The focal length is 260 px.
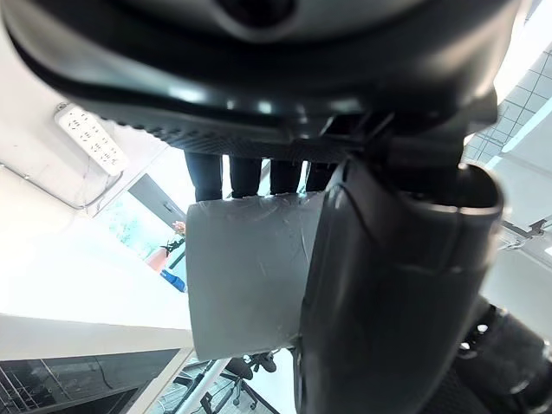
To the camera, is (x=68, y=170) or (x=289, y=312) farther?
(x=68, y=170)

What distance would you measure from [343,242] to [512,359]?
0.138m

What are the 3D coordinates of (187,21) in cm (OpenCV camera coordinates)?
(-1.4, -2.9, 4.3)

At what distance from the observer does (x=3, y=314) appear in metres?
0.175

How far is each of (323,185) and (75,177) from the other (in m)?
0.805

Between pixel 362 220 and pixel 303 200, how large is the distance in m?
0.052

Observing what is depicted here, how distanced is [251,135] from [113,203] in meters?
0.953

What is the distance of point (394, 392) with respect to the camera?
59 millimetres

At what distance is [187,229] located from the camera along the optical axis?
0.105 meters

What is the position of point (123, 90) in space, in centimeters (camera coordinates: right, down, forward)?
(-2.9, -2.2, 5.2)

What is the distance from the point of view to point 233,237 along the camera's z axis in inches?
3.95

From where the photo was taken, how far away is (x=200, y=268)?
9.9 cm

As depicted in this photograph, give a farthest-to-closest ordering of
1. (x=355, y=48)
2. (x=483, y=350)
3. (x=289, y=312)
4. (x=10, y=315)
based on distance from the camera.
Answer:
1. (x=10, y=315)
2. (x=483, y=350)
3. (x=289, y=312)
4. (x=355, y=48)

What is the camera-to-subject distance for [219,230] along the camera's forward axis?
102 mm

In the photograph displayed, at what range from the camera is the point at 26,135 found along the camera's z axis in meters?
0.593

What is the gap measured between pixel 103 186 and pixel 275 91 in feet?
2.969

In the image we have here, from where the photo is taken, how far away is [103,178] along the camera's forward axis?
78.6 centimetres

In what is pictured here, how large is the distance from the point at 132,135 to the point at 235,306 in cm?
82.4

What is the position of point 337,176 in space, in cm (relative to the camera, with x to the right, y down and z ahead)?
(1.5, -0.8, 6.5)

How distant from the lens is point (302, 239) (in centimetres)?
9.9

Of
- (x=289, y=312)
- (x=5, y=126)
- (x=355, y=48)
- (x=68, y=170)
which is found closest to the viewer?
(x=355, y=48)
